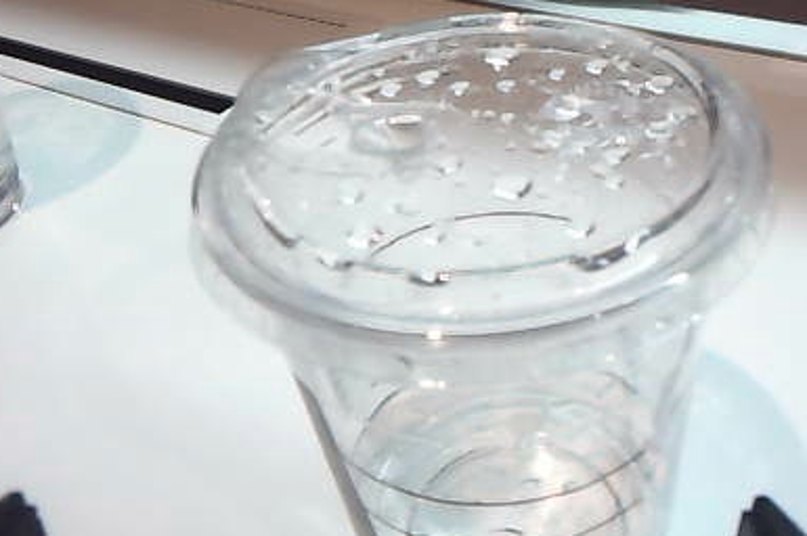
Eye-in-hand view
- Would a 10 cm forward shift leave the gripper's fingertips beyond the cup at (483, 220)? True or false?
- True.
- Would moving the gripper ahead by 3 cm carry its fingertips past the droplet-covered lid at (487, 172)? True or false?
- False.
